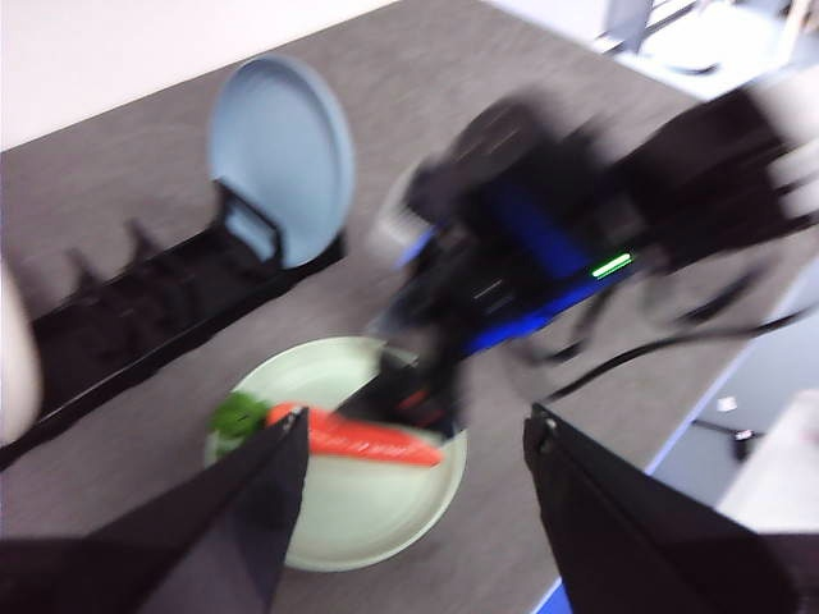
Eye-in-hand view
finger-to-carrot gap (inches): 14
